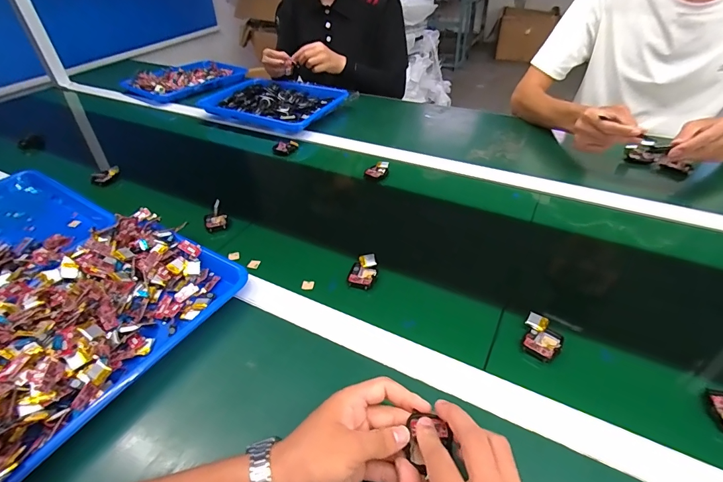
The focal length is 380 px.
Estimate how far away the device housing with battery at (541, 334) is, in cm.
43.8
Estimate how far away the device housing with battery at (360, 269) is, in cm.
53.1
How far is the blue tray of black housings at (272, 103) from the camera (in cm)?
99.2
